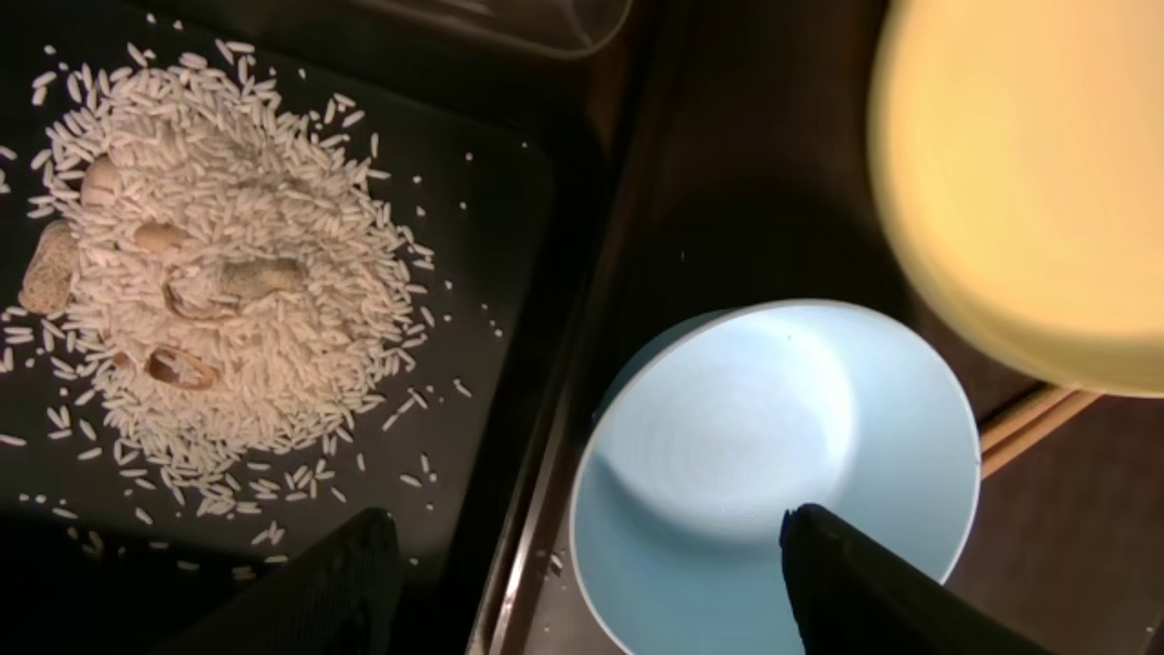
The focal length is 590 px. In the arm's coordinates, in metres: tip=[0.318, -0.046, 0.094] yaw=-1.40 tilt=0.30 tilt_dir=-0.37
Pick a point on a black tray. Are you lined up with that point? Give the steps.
Black tray: pixel (511, 253)
Where the gripper would land: (536, 370)
Offset right in the picture ≈ -0.008 m
Offset up in the picture ≈ 0.038 m
Picture right, in the arm's axes = (cos(yaw), sin(yaw)) = (cos(-1.40), sin(-1.40)) = (0.170, -0.985)
Picture up, in the arm's axes = (-sin(yaw), cos(yaw)) = (0.985, 0.170)
Move = offset right · picture right + offset up · picture up = -0.008 · (0.170, -0.985) + 0.038 · (0.985, 0.170) = (0.036, 0.014) m
Goal = tip + move = (0.318, -0.046) + (0.036, 0.014) = (0.354, -0.032) m
Distance to move = √(0.036² + 0.014²) = 0.039 m
Lined up (within 0.02 m)? 0.039 ≥ 0.02, so no
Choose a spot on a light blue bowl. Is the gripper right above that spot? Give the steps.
Light blue bowl: pixel (786, 406)
Where the gripper would land: (536, 370)
Offset right in the picture ≈ 0.086 m
Offset up in the picture ≈ -0.015 m
Picture right, in the arm's axes = (cos(yaw), sin(yaw)) = (cos(-1.40), sin(-1.40)) = (0.170, -0.985)
Picture up, in the arm's axes = (-sin(yaw), cos(yaw)) = (0.985, 0.170)
Move = offset right · picture right + offset up · picture up = 0.086 · (0.170, -0.985) + (-0.015) · (0.985, 0.170) = (0.000, -0.087) m
Goal = tip + move = (0.318, -0.046) + (0.000, -0.087) = (0.318, -0.133) m
Distance to move = √(0.000² + (-0.087)²) = 0.087 m
Lined up (within 0.02 m)? 0.087 ≥ 0.02, so no
